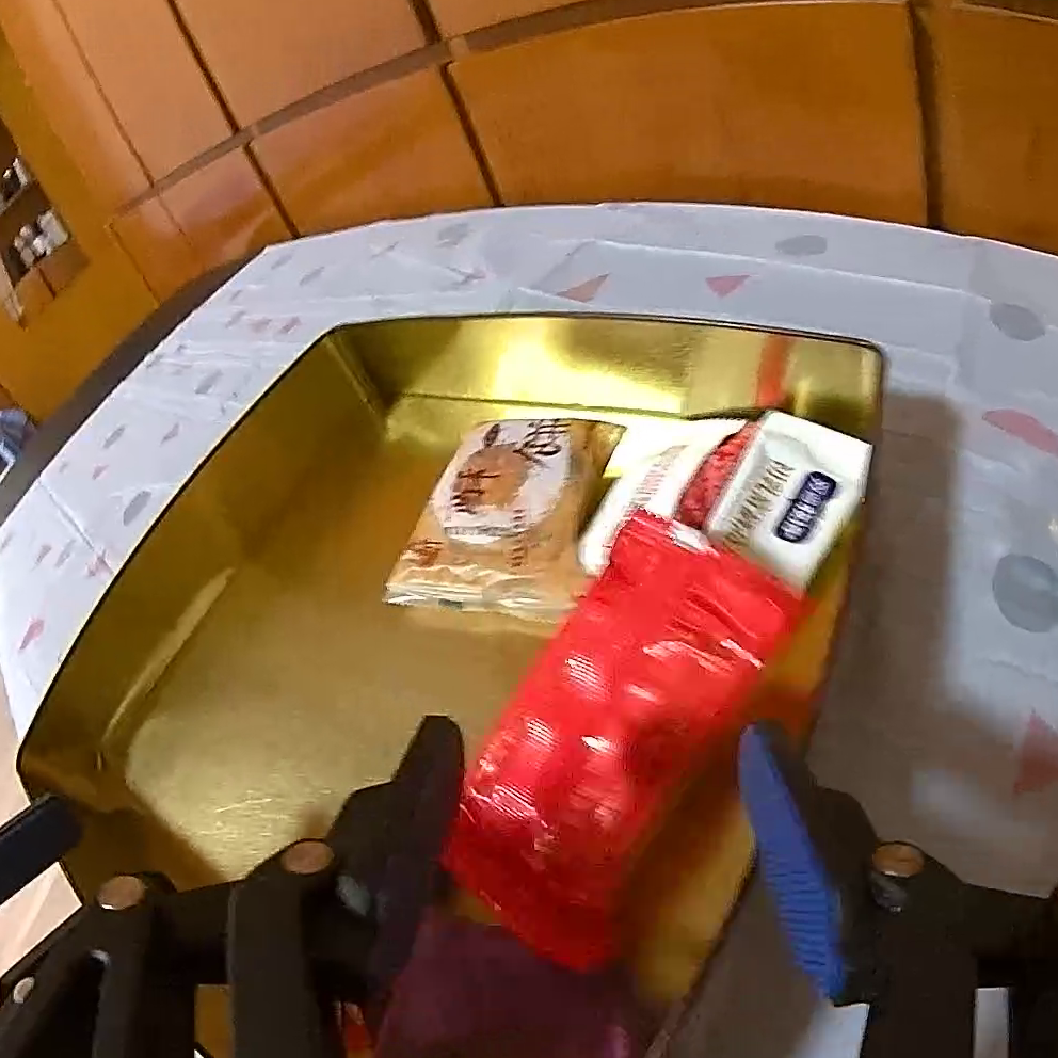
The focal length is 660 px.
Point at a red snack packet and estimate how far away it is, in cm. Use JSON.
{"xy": [647, 672], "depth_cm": 17.0}
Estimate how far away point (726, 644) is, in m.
0.17
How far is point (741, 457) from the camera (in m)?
0.23
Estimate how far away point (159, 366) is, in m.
0.59
